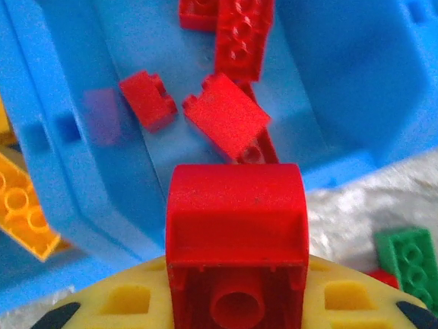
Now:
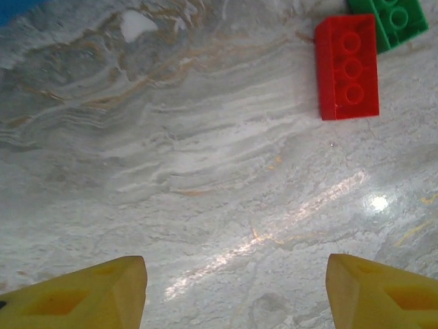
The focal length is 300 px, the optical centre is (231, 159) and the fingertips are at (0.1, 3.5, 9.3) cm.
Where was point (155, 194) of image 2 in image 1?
out of view
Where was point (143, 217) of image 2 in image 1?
out of view
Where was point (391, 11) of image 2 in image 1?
[416, 288]
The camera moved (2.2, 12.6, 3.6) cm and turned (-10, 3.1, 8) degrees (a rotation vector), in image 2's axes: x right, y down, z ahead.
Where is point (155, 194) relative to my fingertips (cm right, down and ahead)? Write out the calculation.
In image 1: out of view, so can't triangulate
Depth ≈ 19.9 cm
Right of the camera = (x - centre x) · depth / focal length = (155 - 231) · 19.9 / 300 = -5.0 cm
Down from the camera = (y - centre y) · depth / focal length = (194 - 159) · 19.9 / 300 = 2.3 cm
Offset = (right, down, depth) - fingertips = (-5.0, 2.3, 19.9) - (0.1, 3.5, 9.3) = (-5.1, -1.2, 10.6) cm
Between the fingers? no
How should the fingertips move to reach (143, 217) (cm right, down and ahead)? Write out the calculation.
In image 1: out of view, so can't triangulate
Depth ≈ 19.9 cm
Right of the camera = (x - centre x) · depth / focal length = (143 - 231) · 19.9 / 300 = -5.8 cm
Down from the camera = (y - centre y) · depth / focal length = (217 - 159) · 19.9 / 300 = 3.8 cm
Offset = (right, down, depth) - fingertips = (-5.8, 3.8, 19.9) - (0.1, 3.5, 9.3) = (-5.9, 0.3, 10.6) cm
Between the fingers? no
